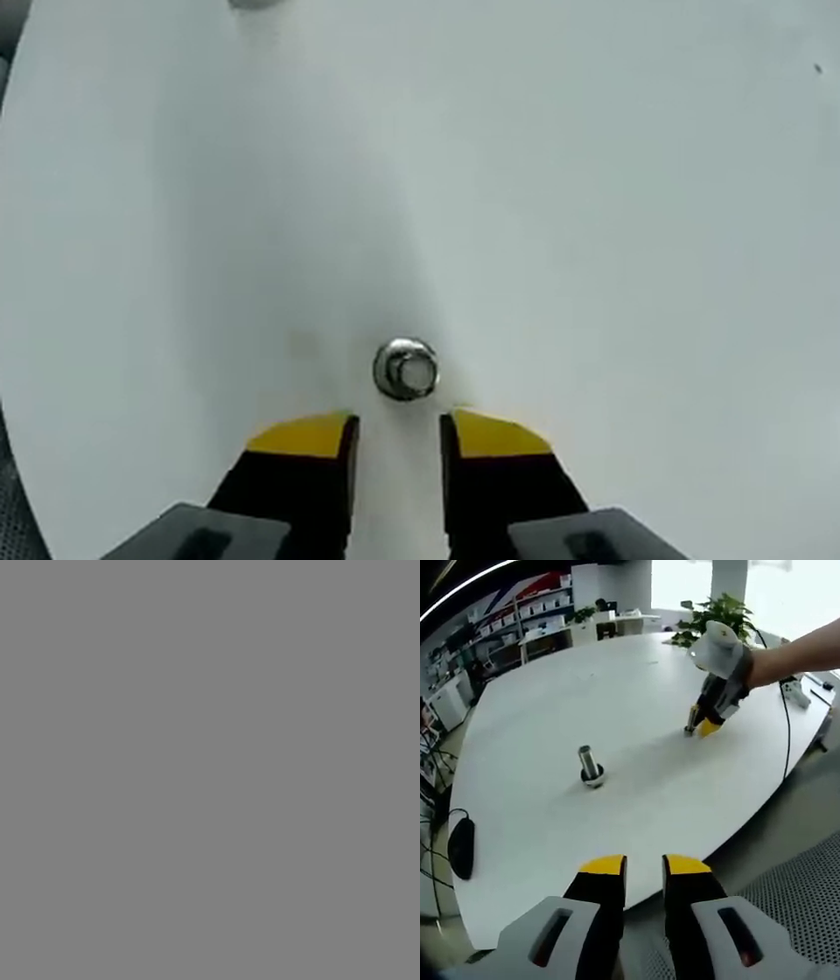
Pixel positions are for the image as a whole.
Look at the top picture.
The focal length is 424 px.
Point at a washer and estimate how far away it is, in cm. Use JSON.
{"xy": [406, 370], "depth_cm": 13.3}
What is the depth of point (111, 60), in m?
0.183
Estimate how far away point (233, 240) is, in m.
0.149
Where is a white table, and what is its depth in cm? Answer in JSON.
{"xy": [613, 114], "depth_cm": 16.5}
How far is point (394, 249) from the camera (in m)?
0.147
